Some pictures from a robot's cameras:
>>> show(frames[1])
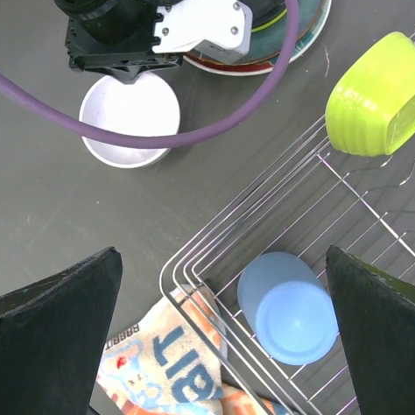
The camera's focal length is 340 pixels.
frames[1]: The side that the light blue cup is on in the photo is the right.
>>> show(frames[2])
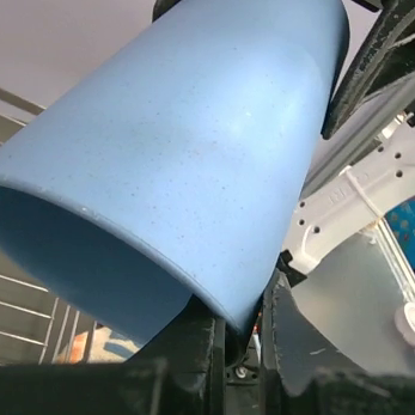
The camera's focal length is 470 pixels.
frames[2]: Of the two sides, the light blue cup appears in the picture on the left.
